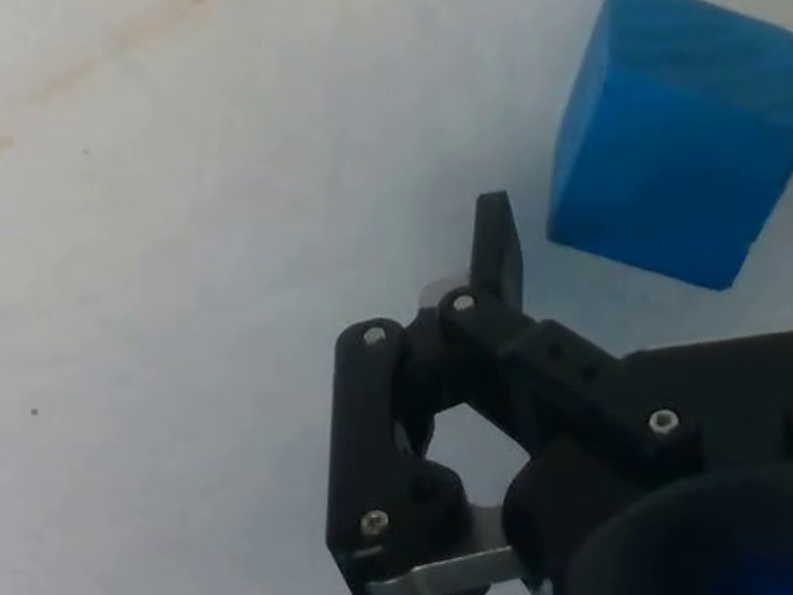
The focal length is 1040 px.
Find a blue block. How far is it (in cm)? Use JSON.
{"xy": [681, 130], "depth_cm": 23.2}
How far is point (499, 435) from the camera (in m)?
0.377
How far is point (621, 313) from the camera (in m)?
0.335
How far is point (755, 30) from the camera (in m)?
0.260
